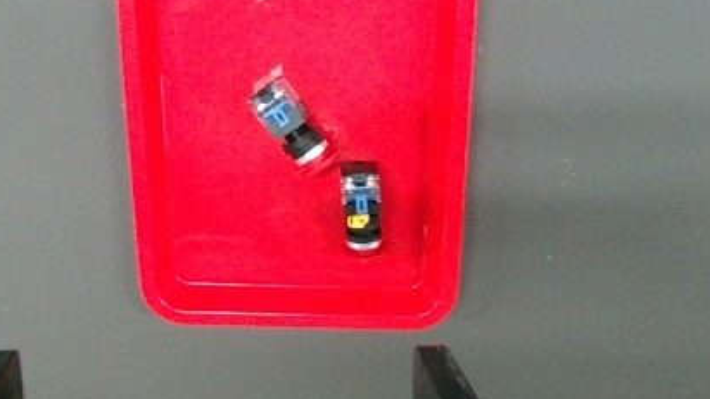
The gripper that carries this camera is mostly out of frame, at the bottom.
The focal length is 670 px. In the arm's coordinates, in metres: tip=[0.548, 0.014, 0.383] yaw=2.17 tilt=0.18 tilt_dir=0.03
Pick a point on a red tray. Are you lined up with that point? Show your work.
Red tray: pixel (351, 0)
Going straight down, the gripper lands at: (295, 107)
Error right in the image ≈ 0.042 m
Error up in the image ≈ 0.078 m
Image right, in the arm's axes = (cos(yaw), sin(yaw)) = (cos(2.17), sin(2.17)) = (-0.564, 0.826)
Image up, in the arm's axes = (-sin(yaw), cos(yaw)) = (-0.826, -0.564)
Move = error right × image right + error up × image up = 0.042 × (-0.564, 0.826) + 0.078 × (-0.826, -0.564) = (-0.088, -0.009) m
New position = tip + move = (0.548, 0.014) + (-0.088, -0.009) = (0.460, 0.005) m
Length of the move = √((-0.088)² + (-0.009)²) = 0.088 m
Lined up (within 0.02 m)? 0.088 ≥ 0.02, so no
